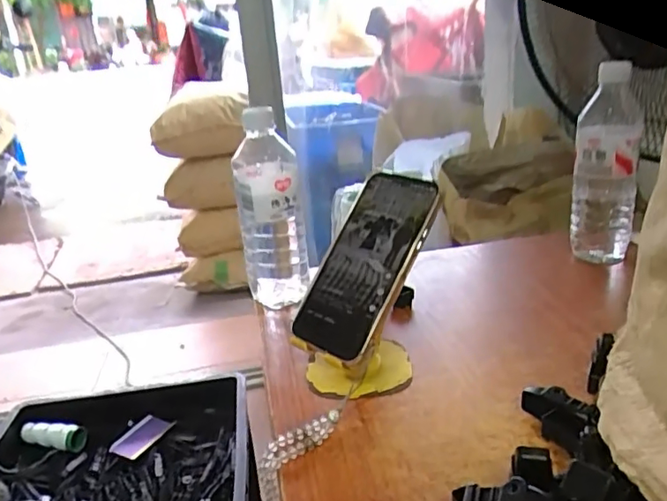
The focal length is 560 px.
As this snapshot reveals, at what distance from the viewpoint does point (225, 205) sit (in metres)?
2.007

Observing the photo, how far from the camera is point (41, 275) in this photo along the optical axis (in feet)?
8.545

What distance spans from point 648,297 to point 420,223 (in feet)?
0.617

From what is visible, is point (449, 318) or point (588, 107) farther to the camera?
point (588, 107)

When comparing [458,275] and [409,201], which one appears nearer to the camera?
[409,201]

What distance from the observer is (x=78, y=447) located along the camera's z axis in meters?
0.935

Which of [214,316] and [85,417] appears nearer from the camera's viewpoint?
[85,417]

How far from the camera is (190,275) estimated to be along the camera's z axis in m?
2.300

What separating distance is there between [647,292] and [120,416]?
0.934 m

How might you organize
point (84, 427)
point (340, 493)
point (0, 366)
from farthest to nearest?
point (0, 366), point (84, 427), point (340, 493)

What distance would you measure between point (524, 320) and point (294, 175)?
28.4 cm

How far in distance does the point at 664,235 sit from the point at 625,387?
98 mm

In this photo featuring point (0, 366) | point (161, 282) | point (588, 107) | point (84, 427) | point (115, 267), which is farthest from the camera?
point (115, 267)

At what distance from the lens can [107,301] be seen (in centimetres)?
223.8

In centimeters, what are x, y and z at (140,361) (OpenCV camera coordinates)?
(-61.8, 35.5, 179.1)

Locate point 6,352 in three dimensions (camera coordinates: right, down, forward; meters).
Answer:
(-1.075, 0.335, 1.838)

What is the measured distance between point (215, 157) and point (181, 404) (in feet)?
3.747

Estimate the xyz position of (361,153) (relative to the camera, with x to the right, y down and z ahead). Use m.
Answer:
(0.100, -0.350, 2.007)

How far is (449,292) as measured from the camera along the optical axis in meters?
0.646

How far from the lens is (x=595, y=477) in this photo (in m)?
0.280

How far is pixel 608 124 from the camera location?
0.639 m

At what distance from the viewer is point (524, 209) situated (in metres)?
1.095

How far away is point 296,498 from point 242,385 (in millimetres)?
673
